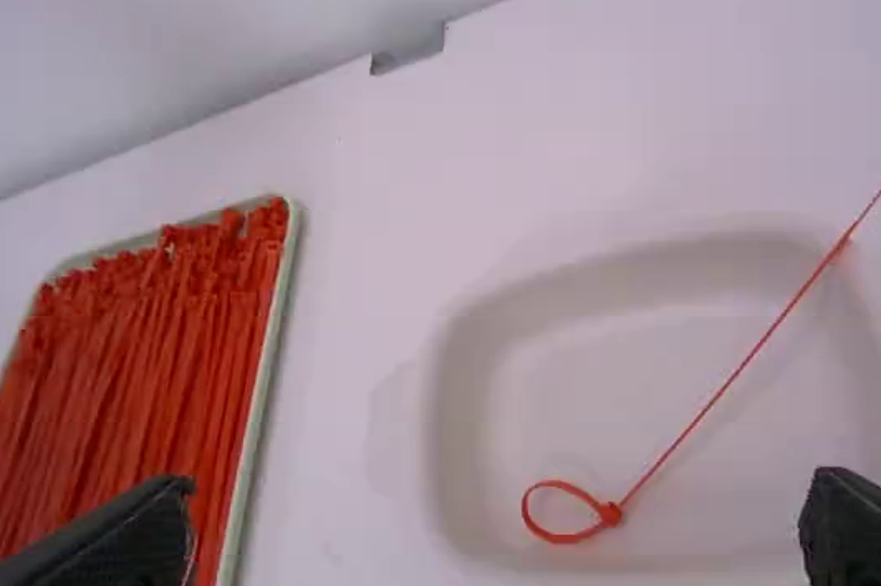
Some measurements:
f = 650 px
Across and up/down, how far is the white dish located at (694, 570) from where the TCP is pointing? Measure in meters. 0.068 m to the right, 0.122 m down
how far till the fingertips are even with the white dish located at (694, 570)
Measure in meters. about 0.089 m
